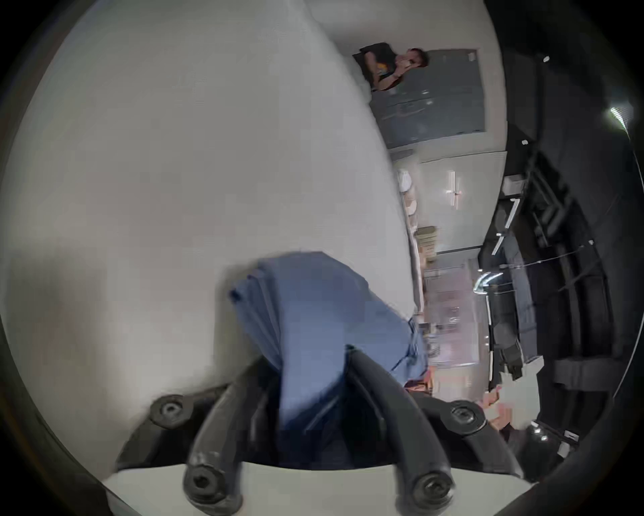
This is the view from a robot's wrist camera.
Behind the surface at [478, 233], at a greater camera distance, sits the surface at [455, 301], by 4.2 ft.
The surface at [460, 119] sits 6.2 ft from the camera.
Measured from the camera, the surface at [396, 163] is 8.9 ft away.
The surface at [430, 104] sits 6.1 ft from the camera.
The camera is separated from the surface at [486, 319] by 13.5 ft.
